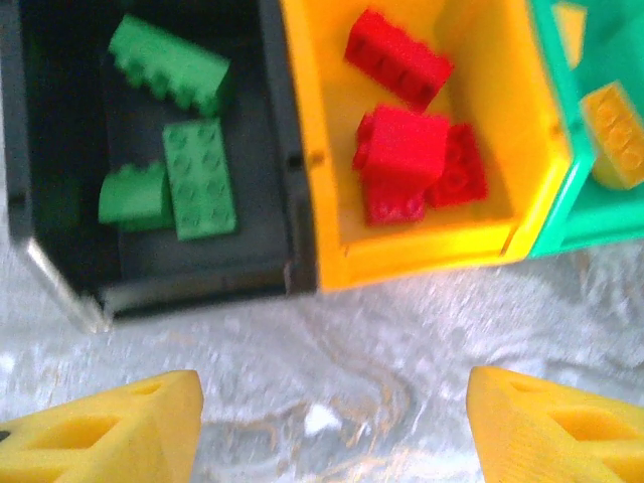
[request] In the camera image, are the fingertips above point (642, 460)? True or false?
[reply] True.
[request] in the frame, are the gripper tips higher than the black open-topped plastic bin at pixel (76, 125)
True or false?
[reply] False.
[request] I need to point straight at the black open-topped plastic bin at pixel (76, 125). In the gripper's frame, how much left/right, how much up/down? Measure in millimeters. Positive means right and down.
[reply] [-132, -39]
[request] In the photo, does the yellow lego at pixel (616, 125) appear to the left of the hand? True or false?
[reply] False.
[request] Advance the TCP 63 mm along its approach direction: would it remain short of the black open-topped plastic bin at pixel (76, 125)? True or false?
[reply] True.
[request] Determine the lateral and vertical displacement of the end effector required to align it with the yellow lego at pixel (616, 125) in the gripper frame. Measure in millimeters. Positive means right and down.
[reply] [184, -31]
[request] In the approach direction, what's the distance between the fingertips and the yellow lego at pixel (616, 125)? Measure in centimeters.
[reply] 19.4
